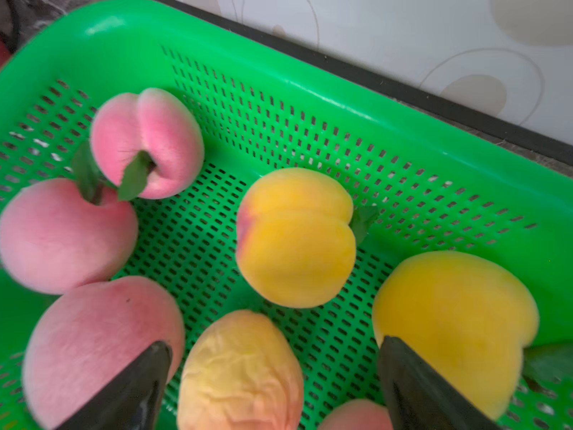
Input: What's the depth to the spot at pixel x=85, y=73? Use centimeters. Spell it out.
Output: Sixteen centimetres
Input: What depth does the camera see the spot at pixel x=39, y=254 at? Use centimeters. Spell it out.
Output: Fourteen centimetres
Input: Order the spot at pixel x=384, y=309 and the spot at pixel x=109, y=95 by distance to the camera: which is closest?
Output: The spot at pixel x=384, y=309
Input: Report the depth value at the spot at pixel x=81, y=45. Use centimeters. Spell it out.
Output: Sixteen centimetres
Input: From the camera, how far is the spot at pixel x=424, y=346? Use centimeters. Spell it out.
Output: Thirteen centimetres
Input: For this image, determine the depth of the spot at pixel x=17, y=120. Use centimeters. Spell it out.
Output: Fourteen centimetres
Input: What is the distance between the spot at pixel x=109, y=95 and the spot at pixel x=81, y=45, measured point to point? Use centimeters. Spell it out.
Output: Three centimetres
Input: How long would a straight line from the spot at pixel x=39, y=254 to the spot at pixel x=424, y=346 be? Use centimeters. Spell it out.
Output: Twenty-two centimetres
